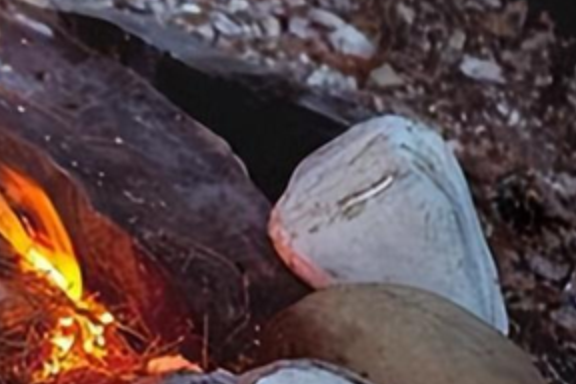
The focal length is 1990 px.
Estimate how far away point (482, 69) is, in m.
3.57
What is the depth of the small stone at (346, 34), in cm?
362.5
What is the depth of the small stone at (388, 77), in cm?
354.9
